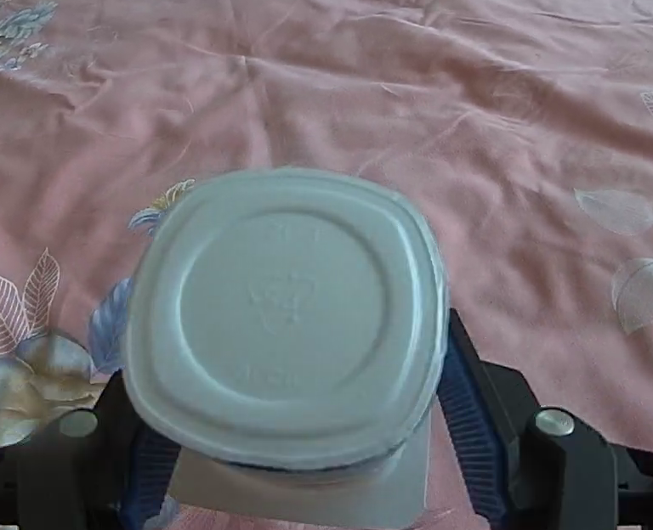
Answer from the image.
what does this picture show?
A gripper's two fingers on either side of a pale, rounded-square container over pink patterned fabric.
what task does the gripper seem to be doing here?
Gripping or handling a container
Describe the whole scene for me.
A pale, rounded-square container with a recycling mark embossed on its face sits between two black and blue gripper fingers. A flat, light-colored piece shows just below it. Behind is wrinkled pink fabric with leaf and flower patterns.
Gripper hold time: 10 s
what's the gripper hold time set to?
10 s
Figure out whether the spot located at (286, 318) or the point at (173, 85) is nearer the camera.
The spot located at (286, 318)
